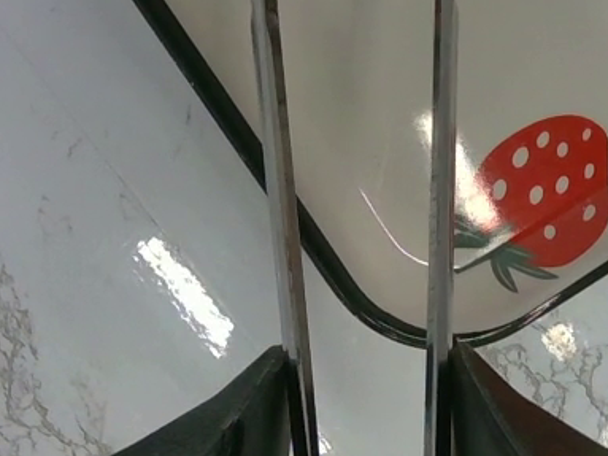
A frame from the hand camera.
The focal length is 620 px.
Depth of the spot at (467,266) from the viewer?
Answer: It's 203 mm away.
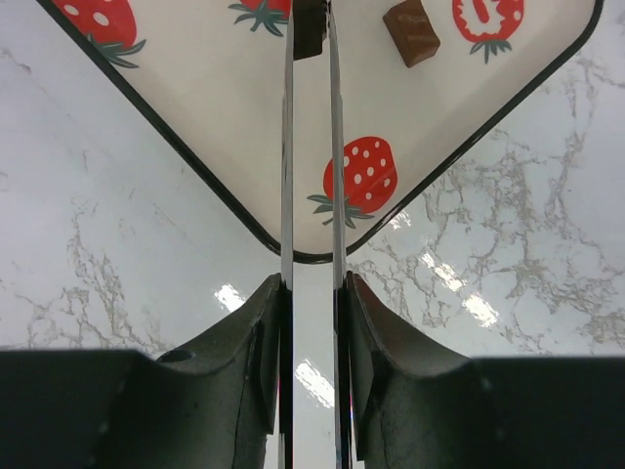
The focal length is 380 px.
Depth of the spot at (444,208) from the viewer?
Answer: It's 255 mm away.
